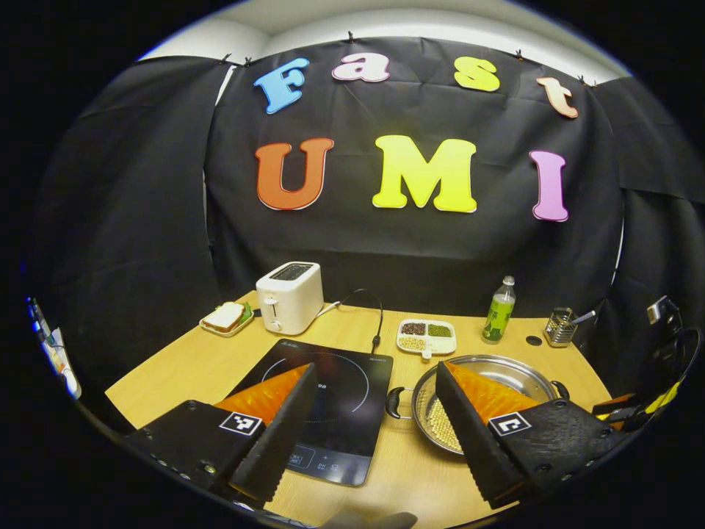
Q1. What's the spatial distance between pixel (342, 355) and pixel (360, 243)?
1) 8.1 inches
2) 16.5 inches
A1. 2)

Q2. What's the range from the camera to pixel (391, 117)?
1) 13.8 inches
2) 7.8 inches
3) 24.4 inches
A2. 3)

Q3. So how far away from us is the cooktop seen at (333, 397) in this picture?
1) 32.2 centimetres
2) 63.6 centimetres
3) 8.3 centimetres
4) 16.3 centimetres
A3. 1)

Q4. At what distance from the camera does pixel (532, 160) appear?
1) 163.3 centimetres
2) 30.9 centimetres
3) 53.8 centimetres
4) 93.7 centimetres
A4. 3)

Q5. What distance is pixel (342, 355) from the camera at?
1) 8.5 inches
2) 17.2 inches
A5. 2)

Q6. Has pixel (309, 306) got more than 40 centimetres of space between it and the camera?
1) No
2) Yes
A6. 2)

